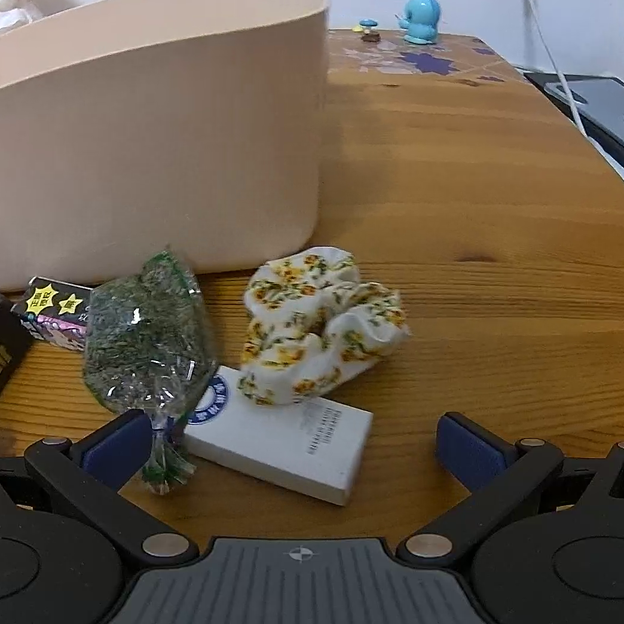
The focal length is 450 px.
> If you counted objects on each side of the photo's vertical midline, which side's count, right or left, would leave out the blue figurine? Return JSON.
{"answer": "left"}
> To slide the blue figurine to the nearest side edge of the photo, which way should it move, left or right? Return JSON.
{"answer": "right"}
> After a quarter turn to the right, which edge would the green foil bag at (151,335) be closer to, the bottom or top? Return JSON.
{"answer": "top"}
> Applying a synthetic depth-of-field filter focused right near the lens, which would lose less detail, the floral scrunchie or the blue figurine? Return JSON.
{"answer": "the floral scrunchie"}
